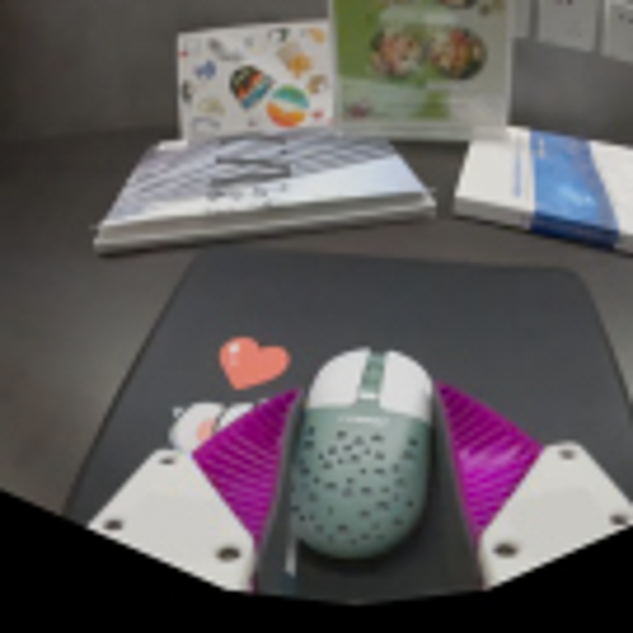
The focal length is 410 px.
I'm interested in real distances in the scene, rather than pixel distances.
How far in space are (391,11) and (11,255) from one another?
48.3 centimetres

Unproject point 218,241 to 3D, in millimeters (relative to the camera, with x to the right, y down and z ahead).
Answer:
(-82, -60, 330)

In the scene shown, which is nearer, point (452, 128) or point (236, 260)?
point (236, 260)

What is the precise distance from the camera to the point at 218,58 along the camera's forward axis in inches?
17.39

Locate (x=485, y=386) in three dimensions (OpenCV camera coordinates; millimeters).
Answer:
(91, 42, 212)

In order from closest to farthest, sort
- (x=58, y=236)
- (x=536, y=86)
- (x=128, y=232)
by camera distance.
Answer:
1. (x=128, y=232)
2. (x=58, y=236)
3. (x=536, y=86)

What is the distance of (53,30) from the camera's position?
46.6 cm

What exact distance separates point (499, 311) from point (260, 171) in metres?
0.270

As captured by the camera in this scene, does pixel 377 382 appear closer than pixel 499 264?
Yes

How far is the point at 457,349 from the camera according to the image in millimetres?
233

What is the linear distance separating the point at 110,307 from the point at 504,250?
308 mm

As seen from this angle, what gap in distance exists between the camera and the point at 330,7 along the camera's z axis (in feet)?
1.167

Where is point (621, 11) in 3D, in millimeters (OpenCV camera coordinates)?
(405, -384, 310)

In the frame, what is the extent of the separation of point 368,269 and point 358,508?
0.636 ft

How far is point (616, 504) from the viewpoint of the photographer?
6.6 cm

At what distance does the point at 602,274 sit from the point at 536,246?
0.064m

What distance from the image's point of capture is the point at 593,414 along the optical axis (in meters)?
0.186

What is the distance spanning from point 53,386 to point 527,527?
0.856 ft

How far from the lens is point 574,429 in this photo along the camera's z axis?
0.182 m

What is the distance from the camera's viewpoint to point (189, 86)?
0.458 m

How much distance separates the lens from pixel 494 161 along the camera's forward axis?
1.216 ft

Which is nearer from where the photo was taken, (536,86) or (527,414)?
(527,414)

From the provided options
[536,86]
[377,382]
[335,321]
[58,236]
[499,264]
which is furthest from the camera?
[536,86]
